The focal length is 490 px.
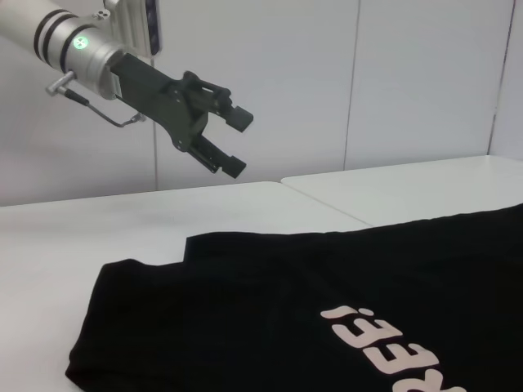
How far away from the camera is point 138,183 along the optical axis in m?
0.856

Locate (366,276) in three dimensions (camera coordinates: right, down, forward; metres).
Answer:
(0.104, 0.083, 0.518)

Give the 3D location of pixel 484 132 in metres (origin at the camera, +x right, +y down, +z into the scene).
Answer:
(0.523, -0.156, 1.197)

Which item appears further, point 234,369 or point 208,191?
point 208,191

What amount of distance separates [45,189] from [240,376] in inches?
22.39

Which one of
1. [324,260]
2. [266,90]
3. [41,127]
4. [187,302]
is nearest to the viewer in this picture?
[187,302]

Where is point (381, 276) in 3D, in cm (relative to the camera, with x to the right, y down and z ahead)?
(12.0, 8.4, 52.1)

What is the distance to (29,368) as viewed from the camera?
361mm

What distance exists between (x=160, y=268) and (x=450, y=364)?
0.933 ft

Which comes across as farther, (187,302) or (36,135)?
(36,135)

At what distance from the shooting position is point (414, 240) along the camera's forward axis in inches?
24.84

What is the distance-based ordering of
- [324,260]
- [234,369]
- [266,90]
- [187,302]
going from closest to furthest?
[234,369] < [187,302] < [324,260] < [266,90]

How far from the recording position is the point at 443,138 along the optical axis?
1147 mm

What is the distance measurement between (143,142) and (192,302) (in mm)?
458

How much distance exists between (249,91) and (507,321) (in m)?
0.596

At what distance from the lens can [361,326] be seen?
42.4cm

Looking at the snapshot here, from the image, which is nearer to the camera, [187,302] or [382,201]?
[187,302]

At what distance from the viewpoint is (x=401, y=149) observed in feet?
3.619

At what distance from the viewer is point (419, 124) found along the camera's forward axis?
1.102m

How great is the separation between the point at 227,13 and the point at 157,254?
0.467m

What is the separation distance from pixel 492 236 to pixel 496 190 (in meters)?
0.273

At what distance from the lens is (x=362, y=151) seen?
105.7 cm

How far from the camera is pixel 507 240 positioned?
25.55 inches
